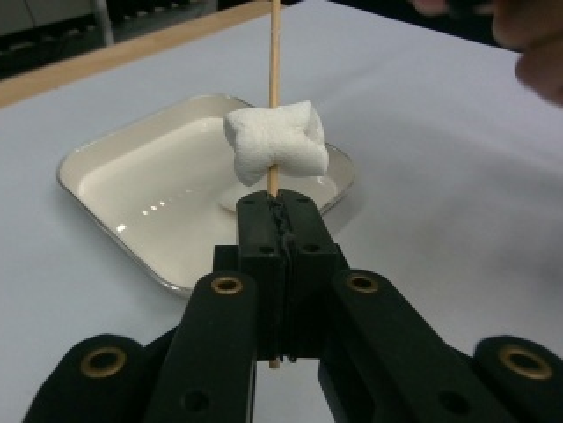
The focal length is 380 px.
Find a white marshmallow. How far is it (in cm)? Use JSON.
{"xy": [277, 143], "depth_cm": 11.4}
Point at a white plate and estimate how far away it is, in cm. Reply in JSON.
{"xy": [129, 177], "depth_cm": 26.1}
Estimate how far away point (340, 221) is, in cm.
23.7
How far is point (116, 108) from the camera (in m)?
0.330
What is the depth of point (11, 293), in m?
0.198
